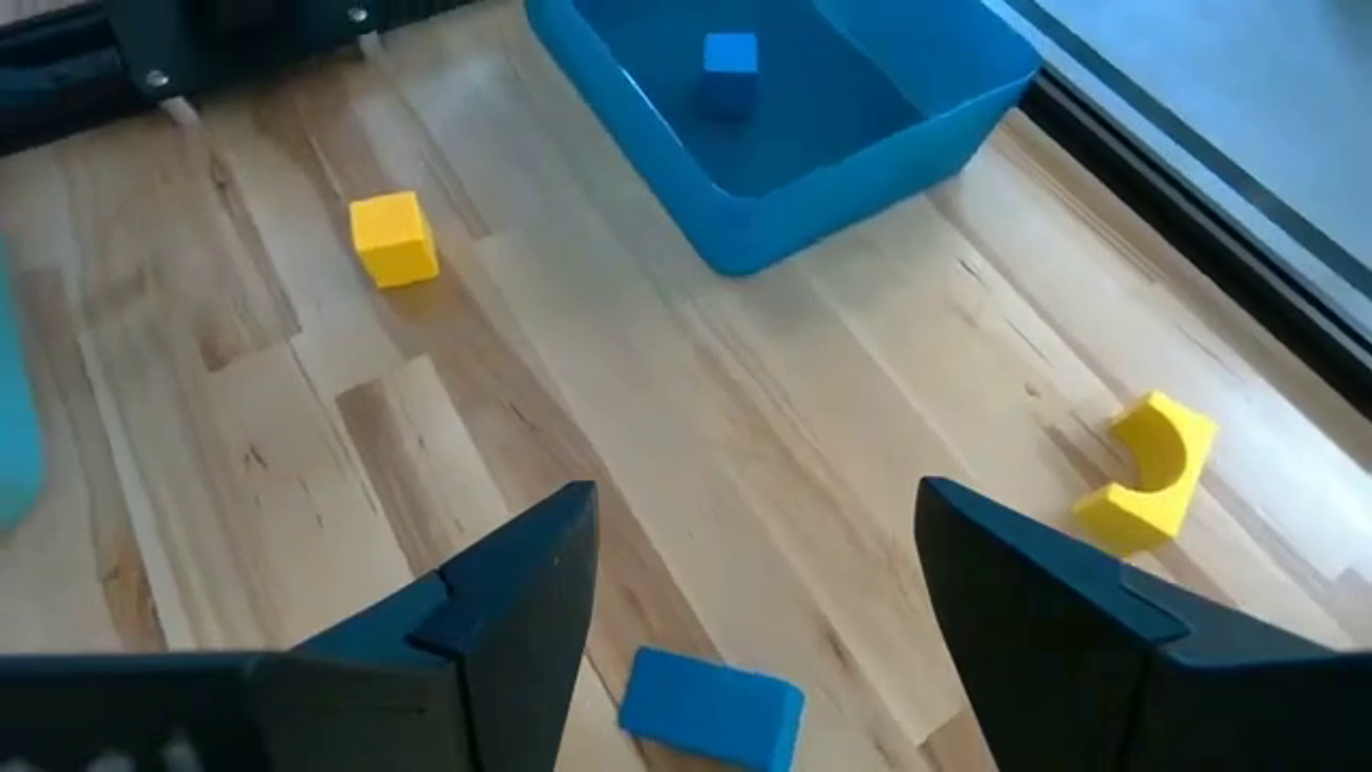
Operator: To make the blue cube at 732,46's bounding box enclose the yellow block at 393,234 as well, do you extend it on the left or right side?
Robot: left
Operator: Suppose someone exchanges the positions of the blue cube at 732,46 and the yellow block at 393,234; where would the yellow block at 393,234 sit relative to the blue cube at 732,46 in the photo, left or right?
Robot: right
Operator: When the blue bin at 897,76 is dragged toward the photo's centre, which side of it trails, right or left?
Robot: right
Operator: Suppose a sound pulse were emitted from the camera. Which would it hit sooner, the blue cube at 732,46 or the blue block at 717,710?
Robot: the blue block
Operator: If every pixel's x were replaced by width minus x, which side would the blue bin at 897,76 land on, left or right?
Robot: left
